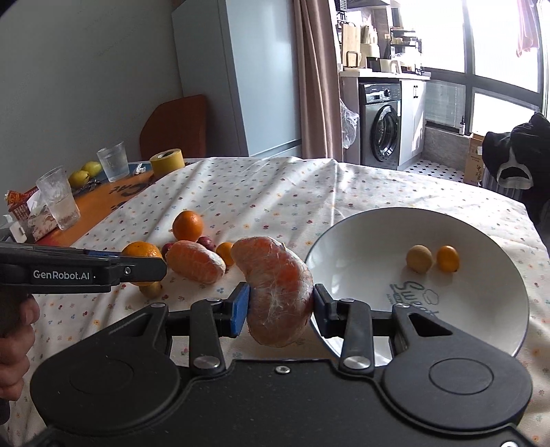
(1) Estimate the distance from the camera to point (330, 413).
Solution: 4.1 cm
(2) How far into the scene is point (319, 252), counting from the camera?
Solution: 22.7 cm
(3) What is the depth value of point (151, 380)?
Solution: 4.5 cm
(4) For point (169, 325) and point (325, 102), which is farther from the camera?
Solution: point (325, 102)
(5) what is distance of point (430, 195) to the camera
Solution: 35.6 cm
(6) what's the real distance point (151, 380) to point (141, 64)
Solution: 146.8 cm
(7) depth of point (141, 64)
Solution: 98.4 cm
